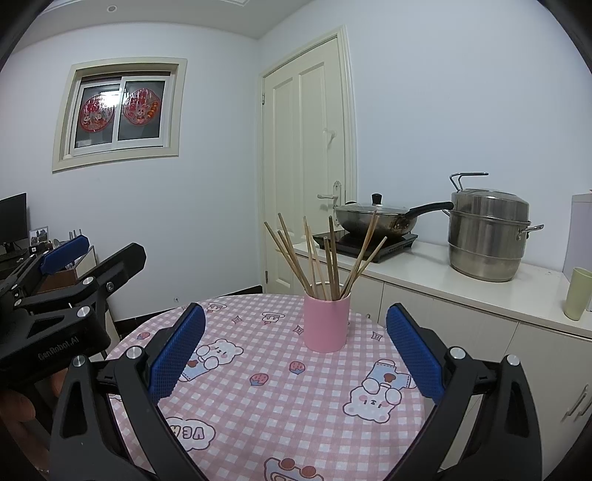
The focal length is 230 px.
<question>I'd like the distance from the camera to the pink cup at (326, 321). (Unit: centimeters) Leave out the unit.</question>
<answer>33.8</answer>
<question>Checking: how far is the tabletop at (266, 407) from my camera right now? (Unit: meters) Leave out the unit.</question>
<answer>0.242</answer>
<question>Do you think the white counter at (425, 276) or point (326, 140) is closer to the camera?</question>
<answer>white counter at (425, 276)</answer>
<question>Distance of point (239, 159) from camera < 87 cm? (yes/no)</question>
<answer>no</answer>
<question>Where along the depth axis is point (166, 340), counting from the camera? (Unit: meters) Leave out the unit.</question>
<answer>0.075</answer>
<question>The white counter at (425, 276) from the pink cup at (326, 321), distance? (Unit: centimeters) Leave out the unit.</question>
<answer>32.8</answer>
